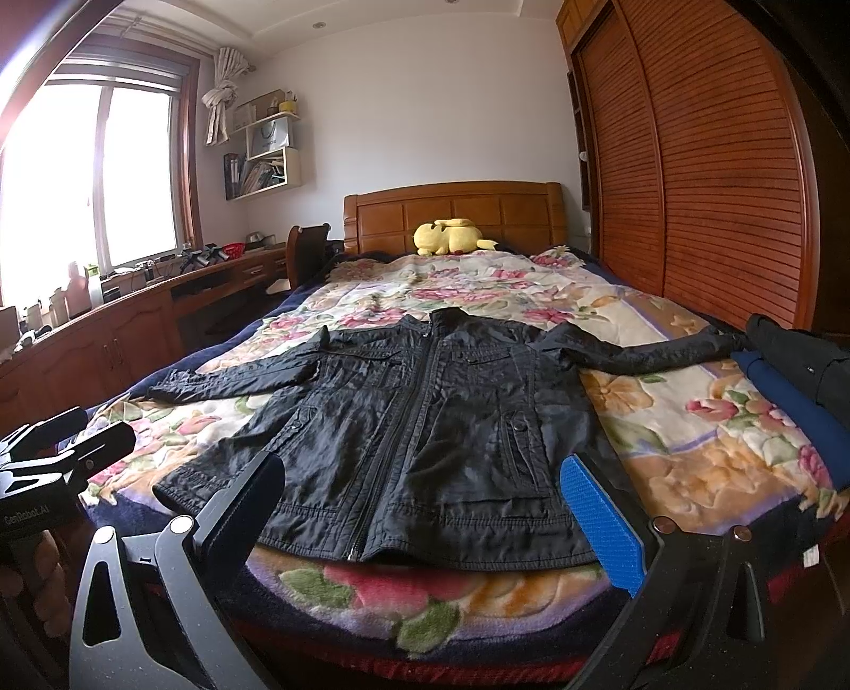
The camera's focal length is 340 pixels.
### Say which is more distant from the camera: the yellow plush toy at pixel 458,235 or the floral blanket at pixel 700,415.
That's the yellow plush toy.

### What length does the yellow plush toy at pixel 458,235 have, in cm?
About 38.3 cm, I think.

### Of the black zip-up jacket at pixel 420,439 and the wooden headboard at pixel 524,216, which one is farther from the camera?
The more distant is the wooden headboard.

